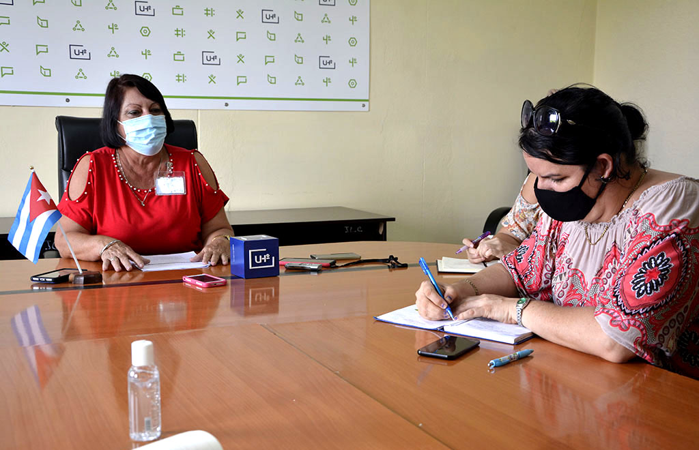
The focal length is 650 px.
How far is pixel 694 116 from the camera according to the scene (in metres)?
3.95

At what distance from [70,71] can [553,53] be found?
3.16m

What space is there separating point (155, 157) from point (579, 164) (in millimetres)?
1774

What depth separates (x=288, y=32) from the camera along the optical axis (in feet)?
12.6

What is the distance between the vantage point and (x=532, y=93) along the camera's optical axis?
4555mm

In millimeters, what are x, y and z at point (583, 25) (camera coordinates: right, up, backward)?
(1673, 1428, -4652)

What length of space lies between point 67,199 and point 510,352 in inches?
72.3

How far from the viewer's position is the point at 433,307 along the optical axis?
1.56 metres

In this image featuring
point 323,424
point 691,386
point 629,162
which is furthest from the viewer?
point 629,162

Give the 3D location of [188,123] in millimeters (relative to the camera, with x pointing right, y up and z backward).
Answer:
(-758, 479, -3053)

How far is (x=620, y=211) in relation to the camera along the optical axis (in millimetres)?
1503

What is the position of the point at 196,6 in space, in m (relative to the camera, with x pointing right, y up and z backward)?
(-0.86, 1.22, -3.64)

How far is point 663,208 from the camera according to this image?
136 cm

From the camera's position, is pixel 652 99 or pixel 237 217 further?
pixel 652 99

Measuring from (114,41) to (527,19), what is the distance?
2706 mm

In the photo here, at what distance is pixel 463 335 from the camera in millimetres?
1458

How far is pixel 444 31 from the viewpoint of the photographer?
13.9ft

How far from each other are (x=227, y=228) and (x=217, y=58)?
4.64 feet

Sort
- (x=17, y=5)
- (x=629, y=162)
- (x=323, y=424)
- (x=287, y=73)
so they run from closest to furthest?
(x=323, y=424) → (x=629, y=162) → (x=17, y=5) → (x=287, y=73)

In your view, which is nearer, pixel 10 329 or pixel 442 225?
pixel 10 329

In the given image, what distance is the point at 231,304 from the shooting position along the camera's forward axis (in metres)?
1.73

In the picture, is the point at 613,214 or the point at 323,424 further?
the point at 613,214

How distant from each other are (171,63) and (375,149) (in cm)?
135
